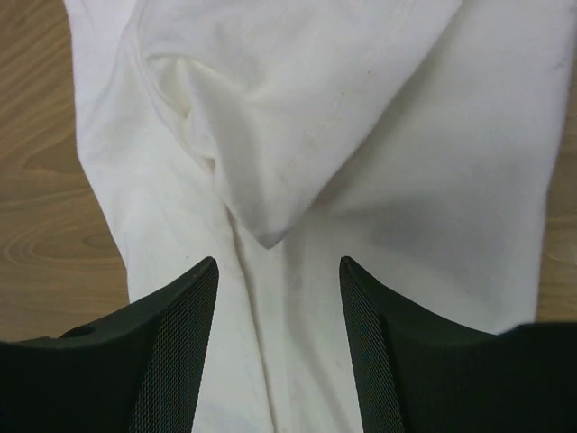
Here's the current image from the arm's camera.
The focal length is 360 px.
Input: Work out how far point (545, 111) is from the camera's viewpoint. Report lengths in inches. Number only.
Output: 4.7
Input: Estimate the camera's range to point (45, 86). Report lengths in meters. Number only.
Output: 0.255
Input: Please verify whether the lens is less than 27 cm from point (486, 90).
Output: yes
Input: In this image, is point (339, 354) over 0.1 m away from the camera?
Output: yes
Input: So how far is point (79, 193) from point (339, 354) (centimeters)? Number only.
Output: 22.9
